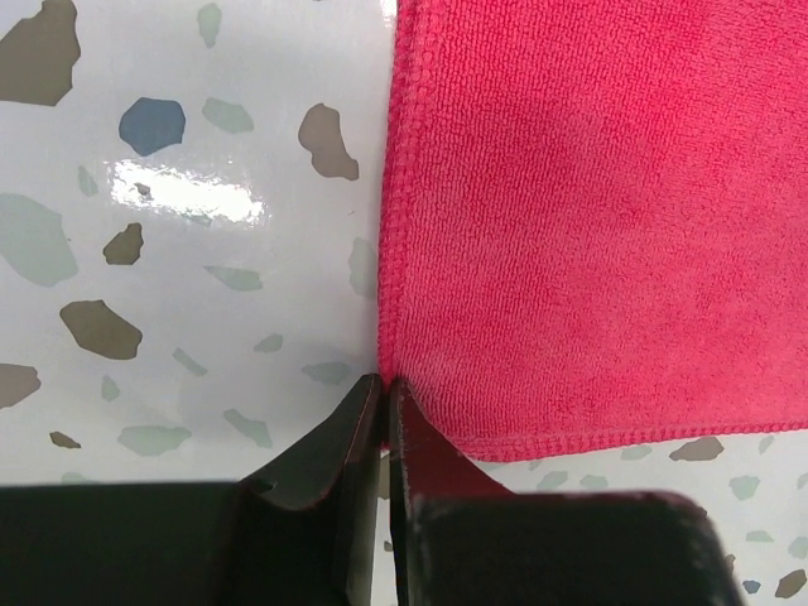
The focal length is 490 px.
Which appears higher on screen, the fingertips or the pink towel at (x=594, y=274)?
the pink towel at (x=594, y=274)
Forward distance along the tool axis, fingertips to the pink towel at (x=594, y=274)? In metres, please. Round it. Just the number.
0.02
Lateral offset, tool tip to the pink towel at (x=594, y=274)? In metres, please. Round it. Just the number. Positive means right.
0.06
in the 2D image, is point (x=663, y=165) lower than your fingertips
no
